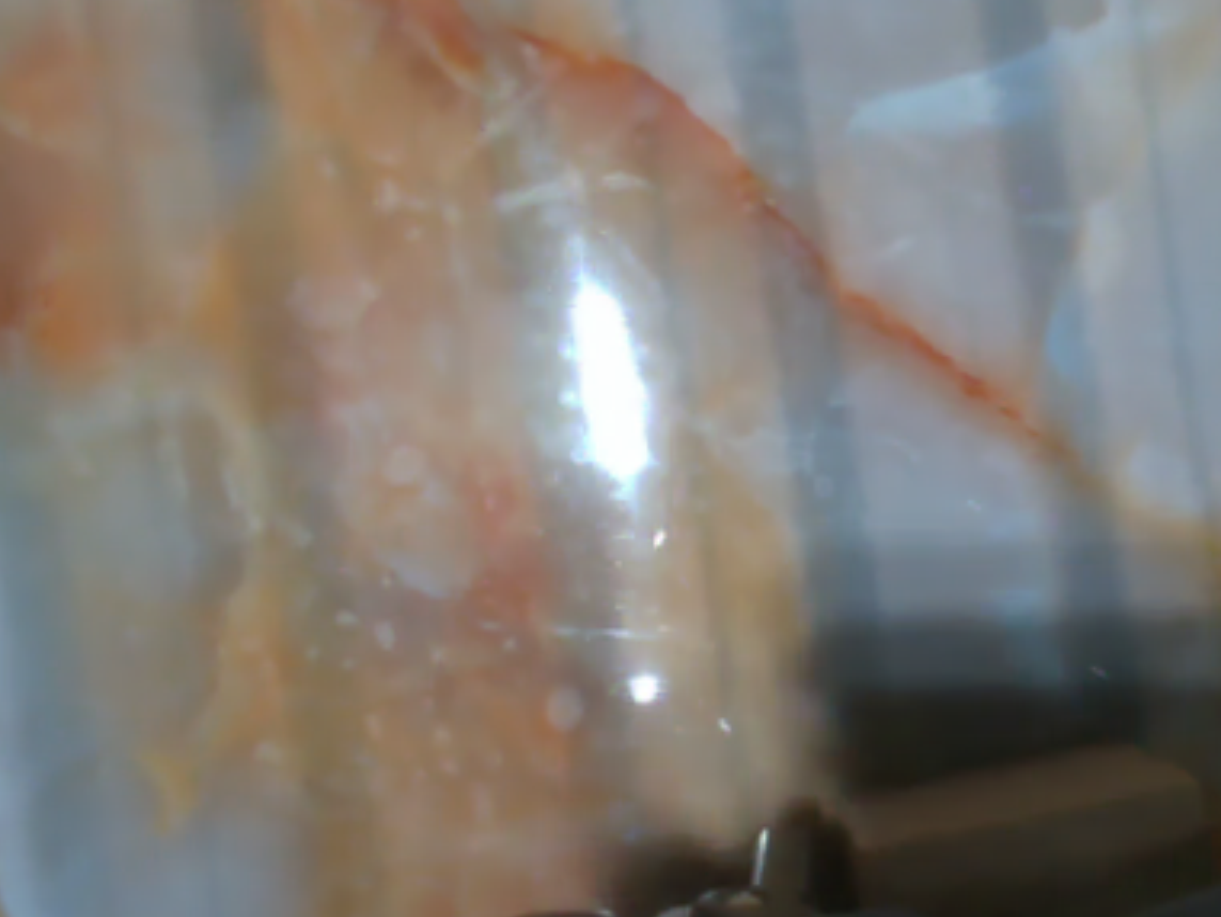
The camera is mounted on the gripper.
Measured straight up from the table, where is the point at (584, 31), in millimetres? around 0 mm
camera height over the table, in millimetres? around 255 mm
